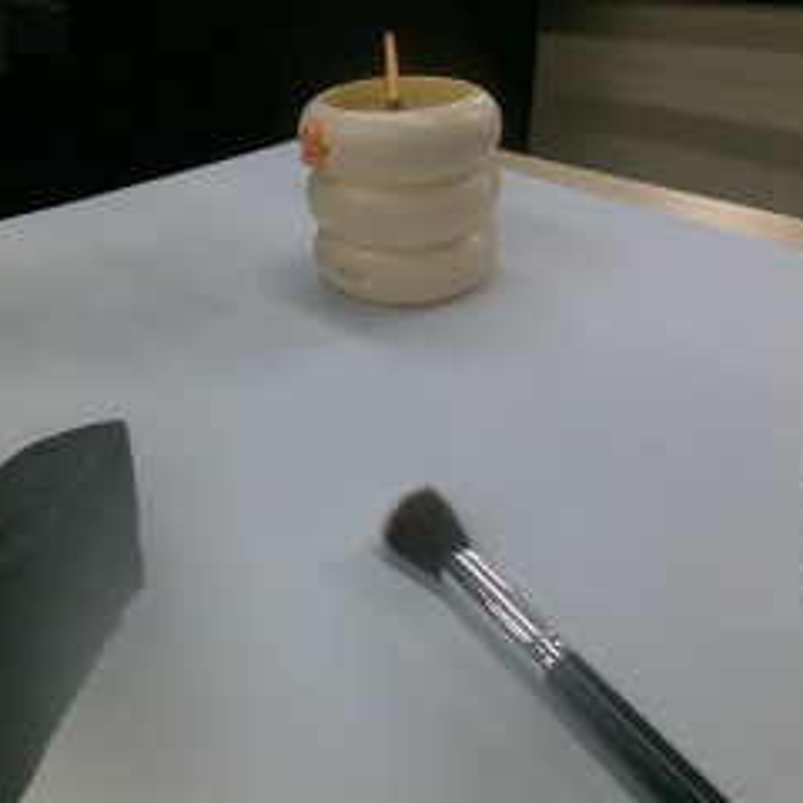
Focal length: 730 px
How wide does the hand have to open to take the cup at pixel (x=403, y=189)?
0.095 m
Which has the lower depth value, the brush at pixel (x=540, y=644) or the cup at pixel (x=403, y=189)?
The brush
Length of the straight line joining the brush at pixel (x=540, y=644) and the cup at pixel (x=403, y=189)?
0.228 m
